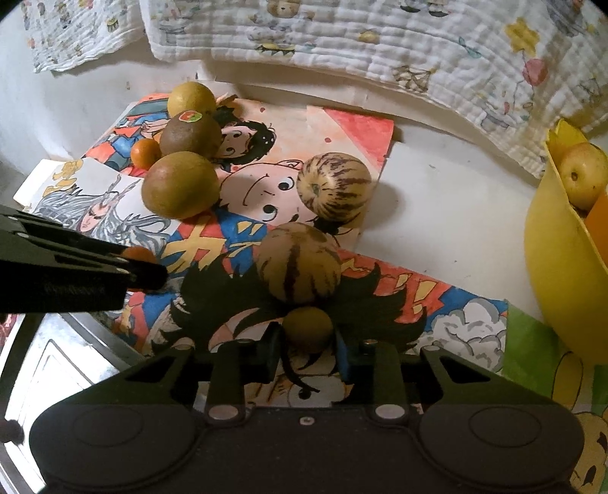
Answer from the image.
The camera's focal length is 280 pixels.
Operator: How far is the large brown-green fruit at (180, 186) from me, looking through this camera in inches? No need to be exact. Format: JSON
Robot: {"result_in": 7}
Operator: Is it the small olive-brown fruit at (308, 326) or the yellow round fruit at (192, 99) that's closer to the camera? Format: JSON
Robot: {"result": "small olive-brown fruit"}
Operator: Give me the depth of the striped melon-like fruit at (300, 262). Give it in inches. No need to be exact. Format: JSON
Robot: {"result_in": 6}
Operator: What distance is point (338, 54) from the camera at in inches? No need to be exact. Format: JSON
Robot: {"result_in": 8}
